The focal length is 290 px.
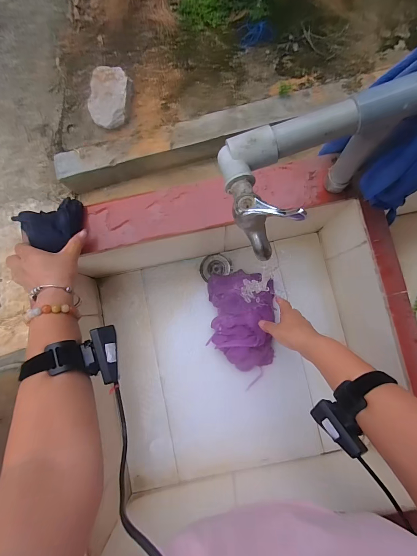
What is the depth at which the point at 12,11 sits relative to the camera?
1482 millimetres

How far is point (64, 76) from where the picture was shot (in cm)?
144.8

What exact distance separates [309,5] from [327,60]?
30.8 cm

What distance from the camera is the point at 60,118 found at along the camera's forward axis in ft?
4.74

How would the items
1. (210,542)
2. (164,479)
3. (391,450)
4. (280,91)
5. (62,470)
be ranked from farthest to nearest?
(280,91), (164,479), (391,450), (62,470), (210,542)

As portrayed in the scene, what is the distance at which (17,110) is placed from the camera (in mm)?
1459

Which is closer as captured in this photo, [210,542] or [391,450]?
[210,542]

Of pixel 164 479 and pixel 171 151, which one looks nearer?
pixel 164 479

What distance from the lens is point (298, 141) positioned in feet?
0.96

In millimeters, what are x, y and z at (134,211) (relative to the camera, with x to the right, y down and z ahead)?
(-121, -108, 482)

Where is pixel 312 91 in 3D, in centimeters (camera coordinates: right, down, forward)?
(47.2, -84.9, 133.8)

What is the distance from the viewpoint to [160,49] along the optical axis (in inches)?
55.72

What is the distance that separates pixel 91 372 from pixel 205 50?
63.24 inches

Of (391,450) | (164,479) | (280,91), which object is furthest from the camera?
(280,91)

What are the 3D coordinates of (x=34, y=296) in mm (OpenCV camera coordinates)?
(-226, 25, 383)

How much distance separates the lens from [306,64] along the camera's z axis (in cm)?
137.2

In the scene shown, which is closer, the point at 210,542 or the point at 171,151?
the point at 210,542

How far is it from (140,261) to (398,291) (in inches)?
19.24

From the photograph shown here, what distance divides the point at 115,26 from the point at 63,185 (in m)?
0.81

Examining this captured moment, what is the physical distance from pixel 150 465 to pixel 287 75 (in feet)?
5.31

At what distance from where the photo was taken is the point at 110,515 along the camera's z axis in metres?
0.52

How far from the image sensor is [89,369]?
1.164 feet

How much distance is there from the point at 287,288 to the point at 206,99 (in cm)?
114.2
